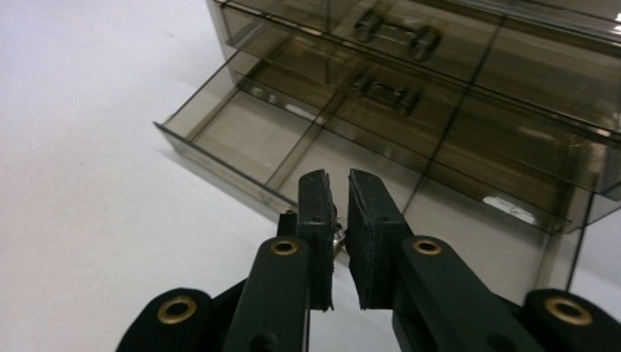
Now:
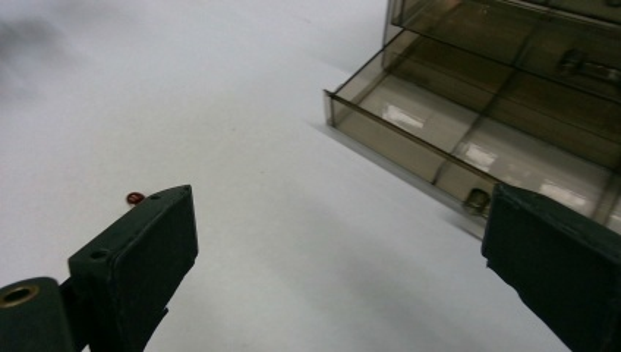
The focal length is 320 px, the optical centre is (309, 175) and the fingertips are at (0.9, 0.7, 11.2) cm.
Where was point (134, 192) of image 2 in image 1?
out of view
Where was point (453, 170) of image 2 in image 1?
[272, 197]
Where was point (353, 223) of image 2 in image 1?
[189, 252]
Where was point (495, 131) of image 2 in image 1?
[331, 142]
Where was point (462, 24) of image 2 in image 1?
[291, 46]
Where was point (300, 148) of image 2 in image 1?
[147, 179]
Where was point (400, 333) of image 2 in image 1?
out of view
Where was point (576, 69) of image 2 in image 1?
[362, 93]
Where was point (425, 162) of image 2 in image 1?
[251, 188]
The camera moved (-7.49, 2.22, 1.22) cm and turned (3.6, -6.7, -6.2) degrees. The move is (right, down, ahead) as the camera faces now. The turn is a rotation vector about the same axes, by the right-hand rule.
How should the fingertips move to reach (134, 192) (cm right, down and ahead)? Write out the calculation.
Match in image 1: out of view, so can't triangulate
Estimated depth ≈ 18.4 cm
Right of the camera = (x - centre x) · depth / focal length = (134 - 309) · 18.4 / 320 = -10.1 cm
Down from the camera = (y - centre y) · depth / focal length = (192 - 175) · 18.4 / 320 = 1.0 cm
Offset = (right, down, depth) - fingertips = (-10.1, 1.0, 18.4) - (0.9, 0.7, 11.2) = (-11.0, 0.3, 7.2) cm
Between the fingers? no
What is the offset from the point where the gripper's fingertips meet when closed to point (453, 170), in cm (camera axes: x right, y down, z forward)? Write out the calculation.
Match in image 1: (272, 197)
Lens distortion: small
With the camera's turn undone = (272, 197) rotated by (-3.6, 6.7, 6.2) degrees = (306, 215)
Shift in x = 306 - 453 = -147 px
Pixels from centre = 306 - 309 = -3 px
Depth = (focal length · move right - pixels from centre · move ahead) / shift = (320 · (-7.49) - (-3) · 1.22) / (-147) = (-2396.8 - (-3.66)) / (-147) = -2393.14 / (-147) = 16.3 cm
Right of the camera = (x - centre x) · depth / focal length = (453 - 309) · 16.3 / 320 = 7.3 cm
Down from the camera = (y - centre y) · depth / focal length = (170 - 175) · 16.3 / 320 = -0.3 cm
Offset = (right, down, depth) - fingertips = (7.3, -0.3, 16.3) - (0.9, 0.7, 11.2) = (6.4, -1.0, 5.1) cm
Between the fingers? no
